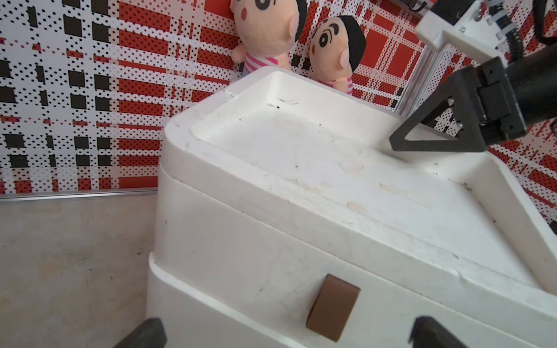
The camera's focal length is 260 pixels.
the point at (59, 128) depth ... 429 millimeters
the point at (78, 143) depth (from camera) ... 454 millimeters
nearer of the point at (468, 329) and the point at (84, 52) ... the point at (468, 329)
